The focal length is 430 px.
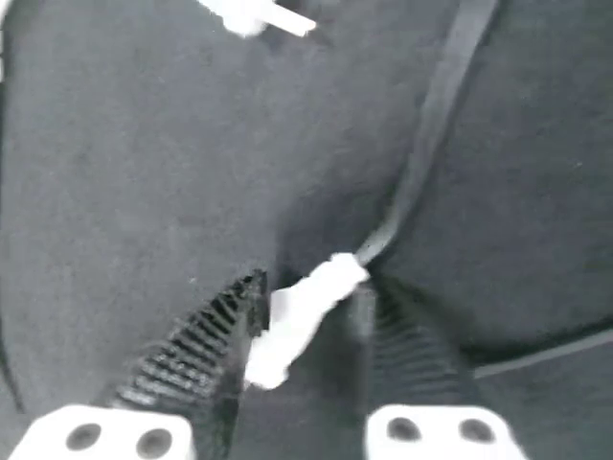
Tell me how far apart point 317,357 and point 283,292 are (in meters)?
0.02

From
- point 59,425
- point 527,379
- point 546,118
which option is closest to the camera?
point 59,425

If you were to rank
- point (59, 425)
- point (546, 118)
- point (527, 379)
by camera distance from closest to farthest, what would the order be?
point (59, 425)
point (546, 118)
point (527, 379)

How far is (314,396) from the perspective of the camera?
0.14 meters

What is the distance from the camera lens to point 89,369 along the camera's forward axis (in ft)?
0.51

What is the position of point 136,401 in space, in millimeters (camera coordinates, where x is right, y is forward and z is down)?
(-31, 82, 33)

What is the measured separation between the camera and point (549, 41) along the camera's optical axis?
0.09m

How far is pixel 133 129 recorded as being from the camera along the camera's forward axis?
4.80 inches

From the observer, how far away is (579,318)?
0.11m

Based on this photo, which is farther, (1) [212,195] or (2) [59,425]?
(1) [212,195]

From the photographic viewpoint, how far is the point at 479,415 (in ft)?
0.25

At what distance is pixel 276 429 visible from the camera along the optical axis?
143 mm

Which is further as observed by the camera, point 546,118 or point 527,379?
point 527,379

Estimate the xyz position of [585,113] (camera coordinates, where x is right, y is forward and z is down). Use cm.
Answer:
(6.2, 9.6, -2.4)

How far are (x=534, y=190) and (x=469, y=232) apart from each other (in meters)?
0.02

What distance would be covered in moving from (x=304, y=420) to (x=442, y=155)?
92mm

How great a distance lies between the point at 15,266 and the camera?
148 millimetres

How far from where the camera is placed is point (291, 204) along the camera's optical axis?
11.8 cm

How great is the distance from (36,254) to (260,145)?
8.7 cm

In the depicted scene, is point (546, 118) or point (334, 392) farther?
point (334, 392)

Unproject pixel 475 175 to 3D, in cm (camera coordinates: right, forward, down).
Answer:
(4.2, 10.5, -1.2)

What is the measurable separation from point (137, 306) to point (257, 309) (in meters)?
0.05

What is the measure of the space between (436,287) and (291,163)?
0.165ft
